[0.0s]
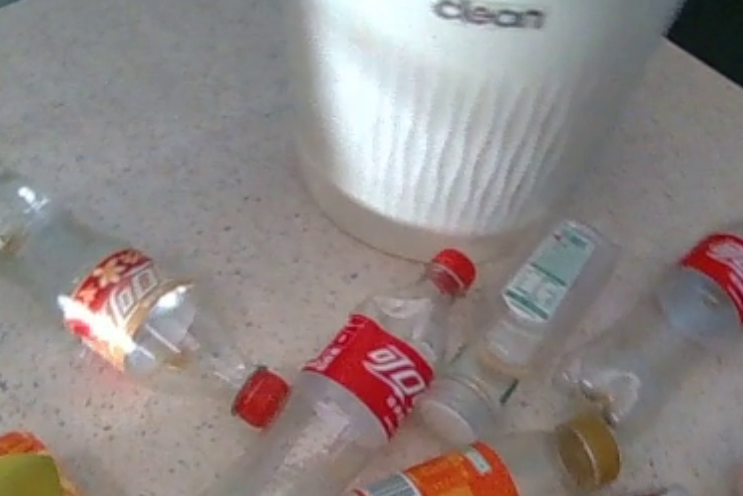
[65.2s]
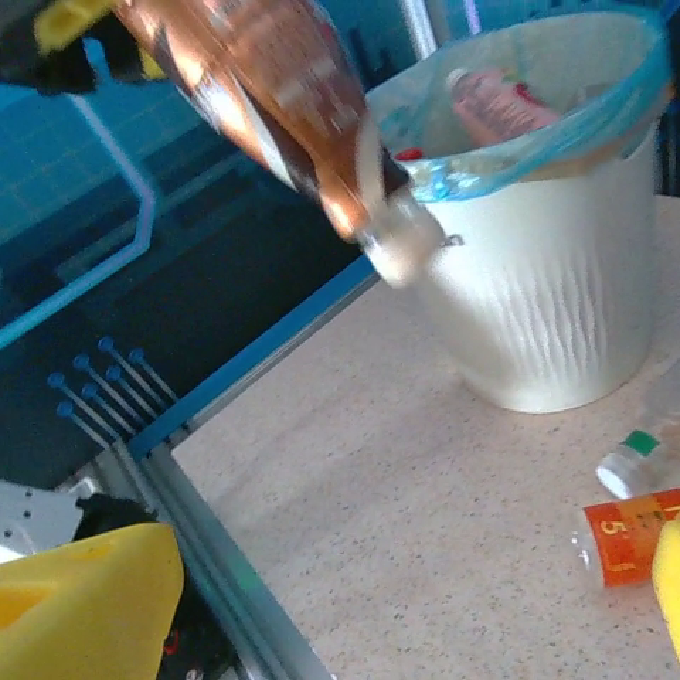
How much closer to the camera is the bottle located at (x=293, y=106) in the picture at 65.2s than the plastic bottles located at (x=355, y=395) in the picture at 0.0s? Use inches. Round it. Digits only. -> 9
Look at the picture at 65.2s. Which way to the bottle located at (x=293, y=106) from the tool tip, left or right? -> left
